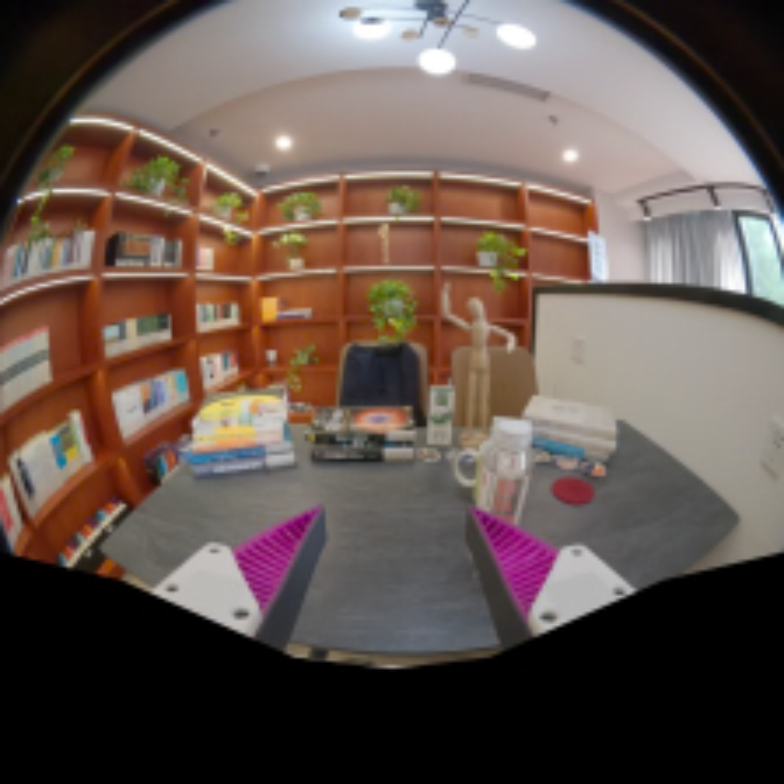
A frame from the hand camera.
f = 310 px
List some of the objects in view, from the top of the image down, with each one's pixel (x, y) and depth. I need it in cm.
- green potted plant: [400, 201]; 218.4 cm
- green potted plant: [299, 204]; 220.2 cm
- green potted plant: [229, 204]; 186.9 cm
- green potted plant: [292, 243]; 234.0 cm
- green potted plant: [498, 253]; 219.1 cm
- wooden bookshelf: [267, 274]; 245.1 cm
- green potted plant: [390, 302]; 237.5 cm
- green potted plant: [306, 355]; 271.4 cm
- wooden mannequin figure: [477, 365]; 62.6 cm
- chair: [369, 372]; 126.3 cm
- chair: [512, 376]; 125.3 cm
- book: [572, 418]; 60.6 cm
- book: [393, 421]; 69.9 cm
- book: [323, 453]; 61.2 cm
- red round coaster: [572, 491]; 46.2 cm

